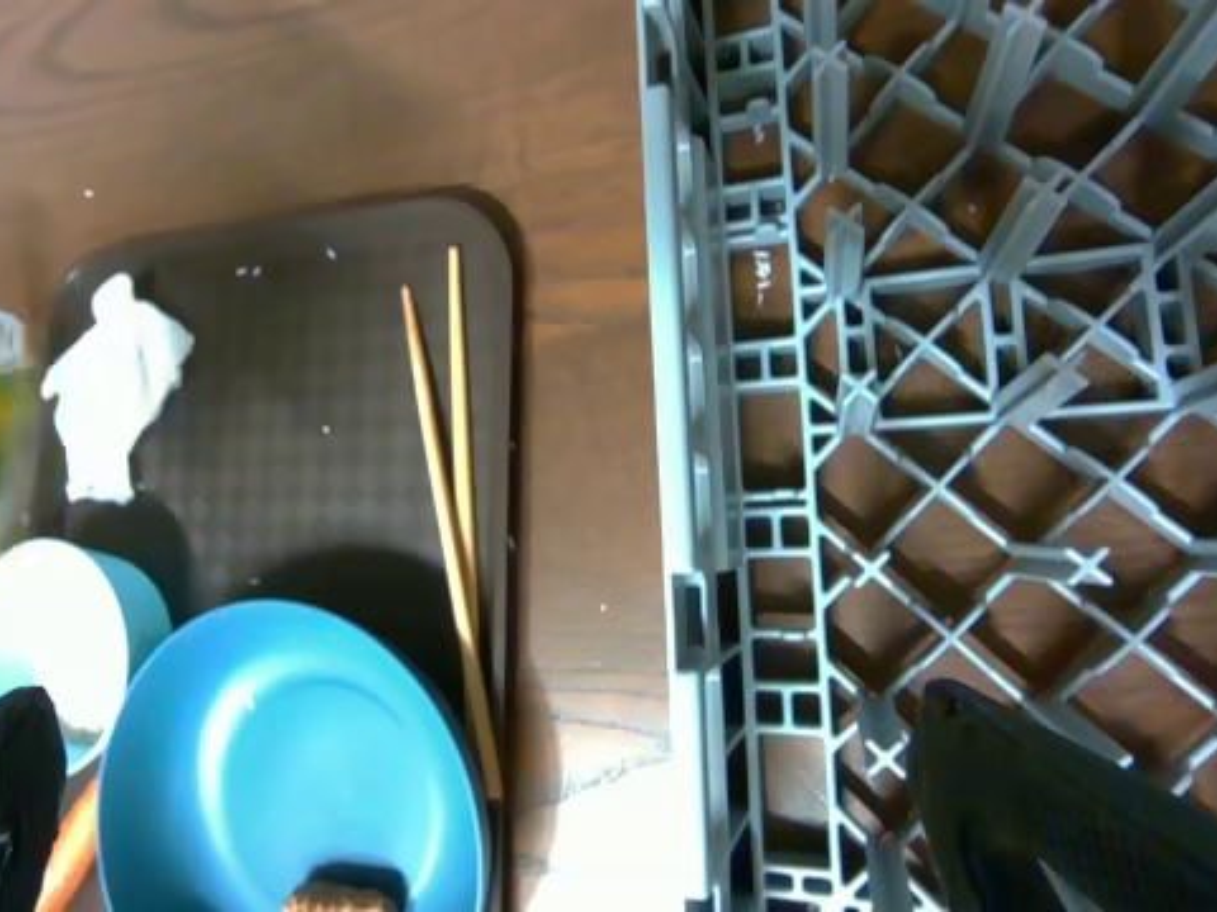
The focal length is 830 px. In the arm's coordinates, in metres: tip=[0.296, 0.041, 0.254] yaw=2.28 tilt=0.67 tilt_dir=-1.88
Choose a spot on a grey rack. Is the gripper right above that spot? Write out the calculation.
Grey rack: pixel (772, 687)
Spot straight below the gripper: (717, 631)
Offset right in the picture ≈ 0.012 m
Offset up in the picture ≈ -0.025 m
Picture right, in the arm's axes = (cos(yaw), sin(yaw)) = (cos(2.28), sin(2.28)) = (-0.651, 0.759)
Picture up, in the arm's axes = (-sin(yaw), cos(yaw)) = (-0.759, -0.651)
Move = offset right * picture right + offset up * picture up = 0.012 * (-0.651, 0.759) + (-0.025) * (-0.759, -0.651) = (0.011, 0.025) m
Goal = tip + move = (0.296, 0.041) + (0.011, 0.025) = (0.307, 0.066) m
Distance to move = sqrt(0.011^2 + 0.025^2) = 0.027 m
Lined up (within 0.02 m)? 0.027 >= 0.02, so no
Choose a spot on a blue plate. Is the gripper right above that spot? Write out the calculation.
Blue plate: pixel (287, 763)
Spot straight below the gripper: (717, 631)
Offset right in the picture ≈ -0.218 m
Offset up in the picture ≈ -0.078 m
Picture right, in the arm's axes = (cos(yaw), sin(yaw)) = (cos(2.28), sin(2.28)) = (-0.651, 0.759)
Picture up, in the arm's axes = (-sin(yaw), cos(yaw)) = (-0.759, -0.651)
Move = offset right * picture right + offset up * picture up = -0.218 * (-0.651, 0.759) + (-0.078) * (-0.759, -0.651) = (0.201, -0.115) m
Goal = tip + move = (0.296, 0.041) + (0.201, -0.115) = (0.497, -0.074) m
Distance to move = sqrt(0.201^2 + (-0.115)^2) = 0.232 m
Lined up (within 0.02 m)? 0.232 >= 0.02, so no
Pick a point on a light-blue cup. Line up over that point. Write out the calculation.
Light-blue cup: pixel (69, 624)
Spot straight below the gripper: (717, 631)
Offset right in the picture ≈ -0.360 m
Offset up in the picture ≈ -0.014 m
Picture right, in the arm's axes = (cos(yaw), sin(yaw)) = (cos(2.28), sin(2.28)) = (-0.651, 0.759)
Picture up, in the arm's axes = (-sin(yaw), cos(yaw)) = (-0.759, -0.651)
Move = offset right * picture right + offset up * picture up = -0.360 * (-0.651, 0.759) + (-0.014) * (-0.759, -0.651) = (0.245, -0.264) m
Goal = tip + move = (0.296, 0.041) + (0.245, -0.264) = (0.541, -0.223) m
Distance to move = sqrt(0.245^2 + (-0.264)^2) = 0.360 m
Lined up to begin with (within 0.02 m)? 0.360 >= 0.02, so no
